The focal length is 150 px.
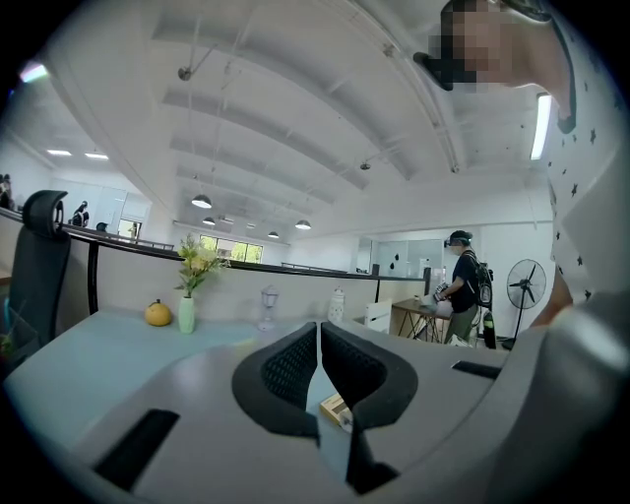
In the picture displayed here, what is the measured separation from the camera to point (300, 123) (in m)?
2.401

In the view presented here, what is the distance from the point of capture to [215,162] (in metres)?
3.270

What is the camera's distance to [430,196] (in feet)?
9.556

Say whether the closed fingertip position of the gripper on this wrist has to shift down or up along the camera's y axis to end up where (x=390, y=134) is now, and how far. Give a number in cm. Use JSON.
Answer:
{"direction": "up", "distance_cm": 230.0}

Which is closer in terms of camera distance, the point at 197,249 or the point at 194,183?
the point at 197,249

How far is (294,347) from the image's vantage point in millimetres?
78

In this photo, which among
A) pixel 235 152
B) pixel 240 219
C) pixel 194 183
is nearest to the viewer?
pixel 235 152

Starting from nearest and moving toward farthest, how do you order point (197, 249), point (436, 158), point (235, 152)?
1. point (197, 249)
2. point (436, 158)
3. point (235, 152)

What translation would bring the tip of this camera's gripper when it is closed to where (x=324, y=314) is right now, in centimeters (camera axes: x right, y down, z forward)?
(4.4, 35.2, 77.3)

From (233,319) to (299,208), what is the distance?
223.76 inches

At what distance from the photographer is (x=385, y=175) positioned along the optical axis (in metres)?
3.610

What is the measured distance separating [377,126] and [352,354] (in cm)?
337.5

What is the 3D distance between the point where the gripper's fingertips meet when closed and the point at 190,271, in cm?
51.1

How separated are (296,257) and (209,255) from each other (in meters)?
5.662

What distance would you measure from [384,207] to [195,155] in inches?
204.79

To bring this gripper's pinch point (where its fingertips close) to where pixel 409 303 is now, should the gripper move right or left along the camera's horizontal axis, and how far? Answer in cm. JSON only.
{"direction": "right", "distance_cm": 107.2}

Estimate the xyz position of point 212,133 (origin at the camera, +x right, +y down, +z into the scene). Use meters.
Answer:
(-2.311, -2.596, 2.397)

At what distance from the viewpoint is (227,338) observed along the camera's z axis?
0.425m

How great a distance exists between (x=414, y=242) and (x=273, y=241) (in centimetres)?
516.2

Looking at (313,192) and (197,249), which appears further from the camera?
(313,192)

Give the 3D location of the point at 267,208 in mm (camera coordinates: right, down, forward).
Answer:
(-1931, -1649, 5622)

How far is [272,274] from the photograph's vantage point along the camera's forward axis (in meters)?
0.700

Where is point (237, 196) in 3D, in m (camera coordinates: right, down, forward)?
(-2.841, -1.940, 4.872)

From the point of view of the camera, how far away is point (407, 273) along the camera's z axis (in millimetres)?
4406

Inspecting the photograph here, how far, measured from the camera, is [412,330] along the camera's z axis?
52.94 inches

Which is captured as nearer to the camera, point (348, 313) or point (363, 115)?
point (348, 313)

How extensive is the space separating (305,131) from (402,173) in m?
2.451
